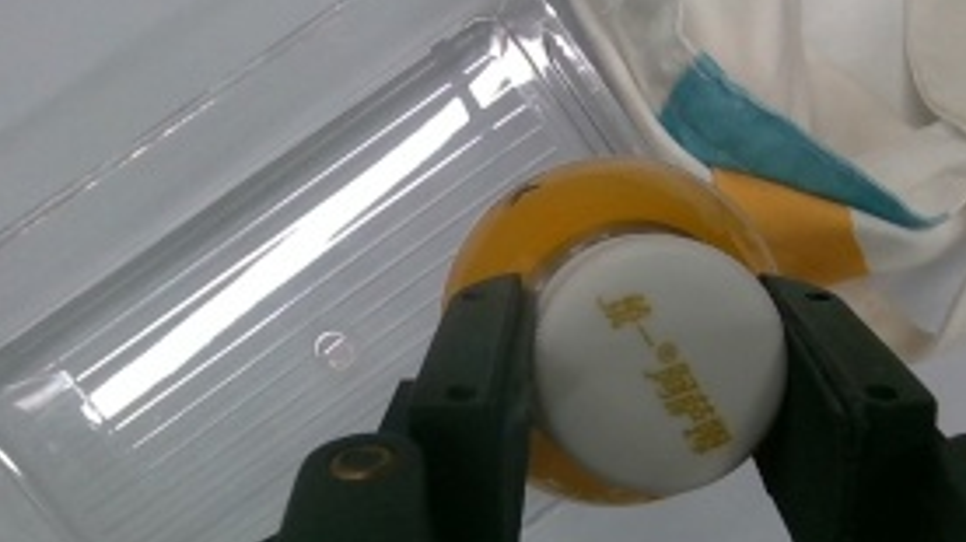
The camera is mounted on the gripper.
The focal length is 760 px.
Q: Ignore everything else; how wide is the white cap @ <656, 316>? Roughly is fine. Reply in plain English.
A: Width-wise, the white cap @ <656, 316> comes in at 1 inch.
